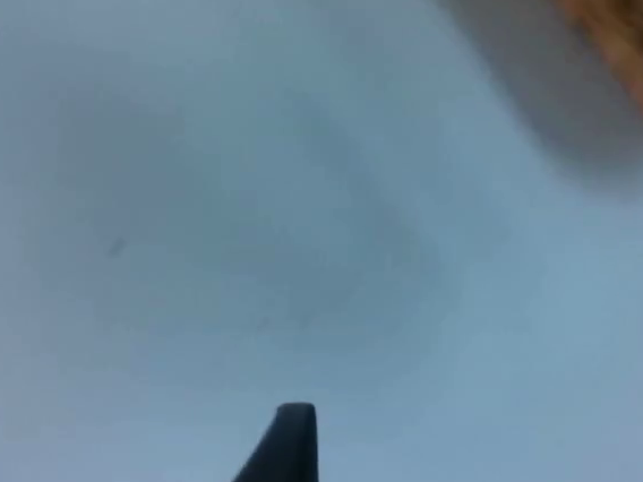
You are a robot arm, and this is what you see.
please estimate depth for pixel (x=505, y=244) That's 26.4 cm.
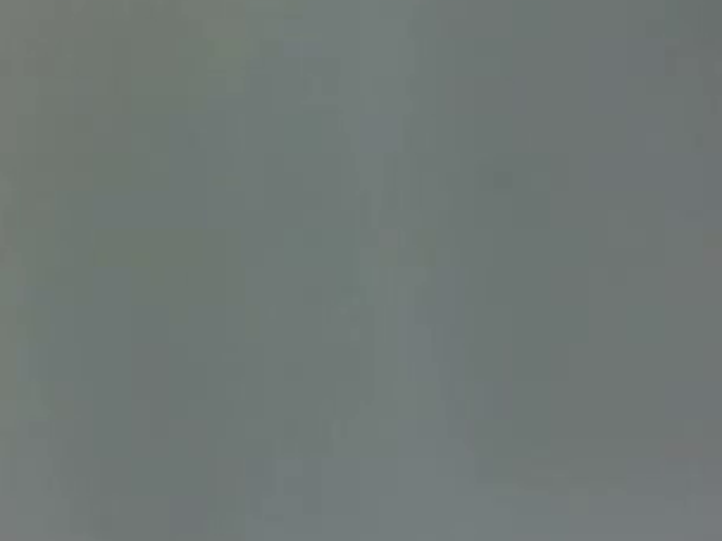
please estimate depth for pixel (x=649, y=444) That's 35.1 cm.
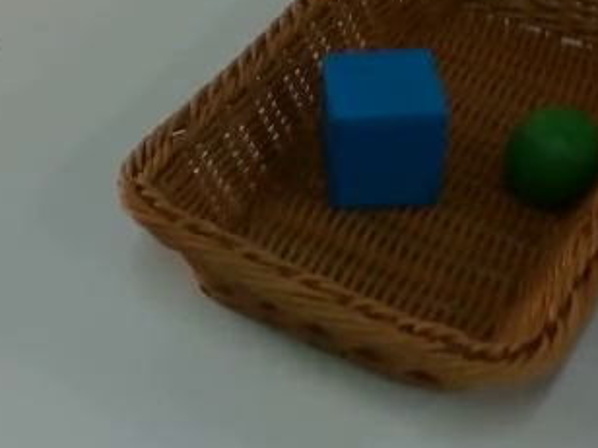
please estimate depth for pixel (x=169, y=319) That's 51.2 cm.
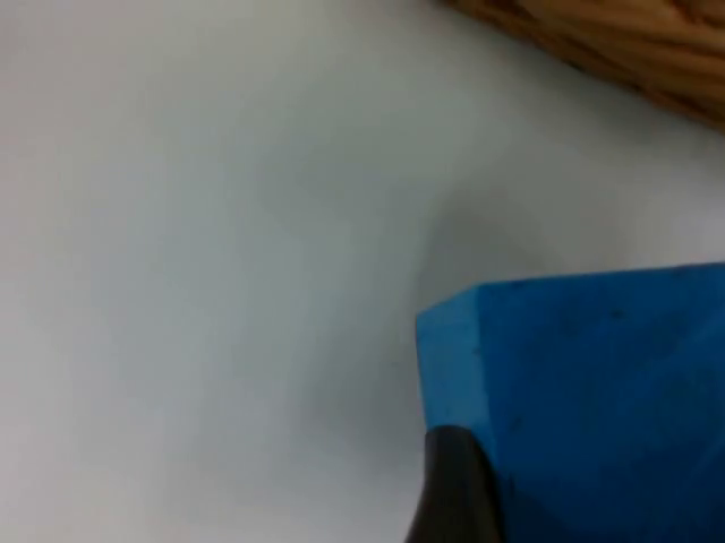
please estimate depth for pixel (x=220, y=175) That's 16.6 cm.
